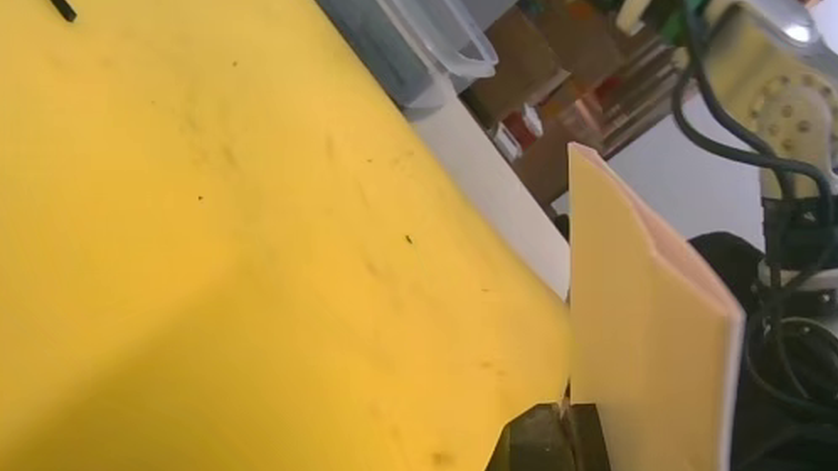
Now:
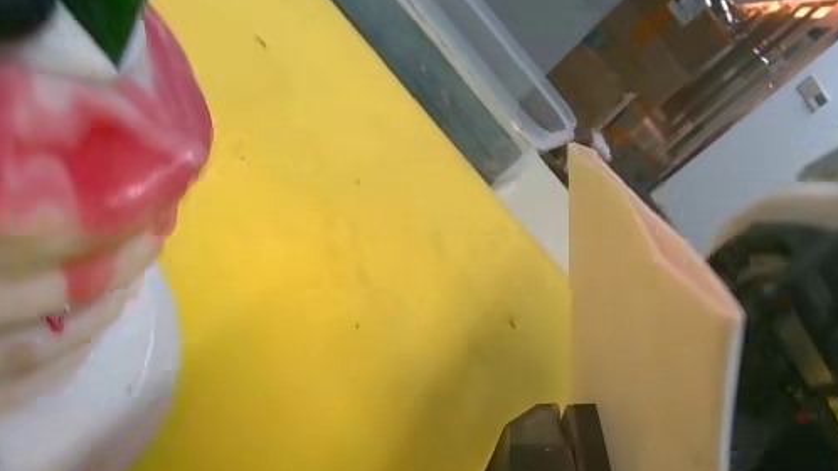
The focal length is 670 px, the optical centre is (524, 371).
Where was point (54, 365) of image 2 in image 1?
out of view
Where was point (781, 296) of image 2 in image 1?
moved
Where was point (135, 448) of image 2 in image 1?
out of view
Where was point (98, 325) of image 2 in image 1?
out of view
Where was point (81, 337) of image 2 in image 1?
out of view
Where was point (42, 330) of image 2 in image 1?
out of view
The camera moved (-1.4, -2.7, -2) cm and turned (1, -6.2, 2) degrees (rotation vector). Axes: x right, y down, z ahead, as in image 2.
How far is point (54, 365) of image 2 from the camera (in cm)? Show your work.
Same point in image 1: out of view, so can't triangulate
Depth ≈ 11.2 cm
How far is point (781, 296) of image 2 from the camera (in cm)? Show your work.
Same point in image 1: it moved, so can't triangulate
Depth ≈ 16.3 cm
